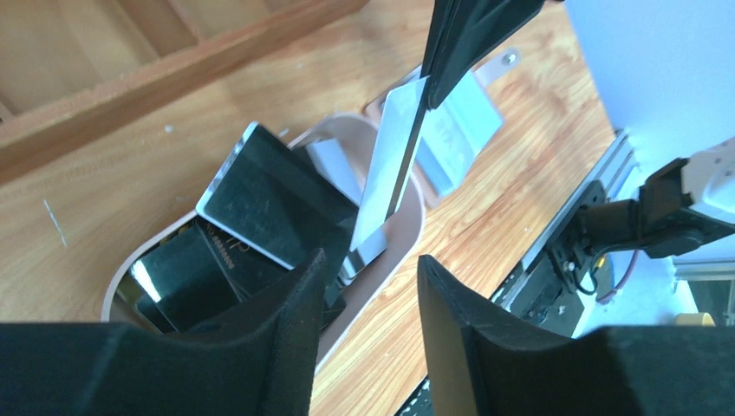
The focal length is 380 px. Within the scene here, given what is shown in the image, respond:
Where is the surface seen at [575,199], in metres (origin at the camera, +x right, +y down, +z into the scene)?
(0.274, -0.017, 0.508)

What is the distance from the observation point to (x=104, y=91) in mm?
150

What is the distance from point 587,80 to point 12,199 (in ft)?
2.328

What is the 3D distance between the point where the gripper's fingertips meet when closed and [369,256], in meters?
0.098

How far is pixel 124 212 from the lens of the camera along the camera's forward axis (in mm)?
189

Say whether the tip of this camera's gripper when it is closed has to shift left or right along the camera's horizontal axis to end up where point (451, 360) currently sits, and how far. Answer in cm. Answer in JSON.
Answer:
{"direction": "right", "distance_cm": 1.8}

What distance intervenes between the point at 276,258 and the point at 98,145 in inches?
4.17

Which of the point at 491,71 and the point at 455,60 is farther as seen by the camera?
the point at 491,71

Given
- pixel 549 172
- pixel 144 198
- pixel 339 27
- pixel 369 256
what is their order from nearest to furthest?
pixel 144 198 → pixel 369 256 → pixel 339 27 → pixel 549 172

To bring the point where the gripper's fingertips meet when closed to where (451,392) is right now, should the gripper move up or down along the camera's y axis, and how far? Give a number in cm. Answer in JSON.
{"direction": "down", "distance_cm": 2.2}

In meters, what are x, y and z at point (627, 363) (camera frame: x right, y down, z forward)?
(0.022, 0.013, 0.032)

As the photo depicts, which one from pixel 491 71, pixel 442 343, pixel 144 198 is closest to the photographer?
pixel 442 343

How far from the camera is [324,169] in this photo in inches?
9.51

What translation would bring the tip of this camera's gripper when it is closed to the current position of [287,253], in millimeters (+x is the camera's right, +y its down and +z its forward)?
(-45, 4, 50)

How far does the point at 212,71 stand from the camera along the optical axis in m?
0.209

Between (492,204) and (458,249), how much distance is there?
7.5 cm

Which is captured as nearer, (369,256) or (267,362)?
(267,362)

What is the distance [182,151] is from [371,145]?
0.117 metres

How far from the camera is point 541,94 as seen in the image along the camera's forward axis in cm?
49.7

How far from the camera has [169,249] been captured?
169mm

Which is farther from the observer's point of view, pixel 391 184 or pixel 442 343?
pixel 391 184

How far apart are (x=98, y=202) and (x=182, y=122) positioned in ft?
0.202

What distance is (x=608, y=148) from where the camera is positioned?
61.8 cm

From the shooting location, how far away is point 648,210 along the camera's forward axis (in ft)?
1.333

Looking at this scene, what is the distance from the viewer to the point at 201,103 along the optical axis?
0.222m

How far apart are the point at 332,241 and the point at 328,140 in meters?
0.075

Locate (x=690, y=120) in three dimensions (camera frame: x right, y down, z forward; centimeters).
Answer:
(52.8, -15.2, 61.8)
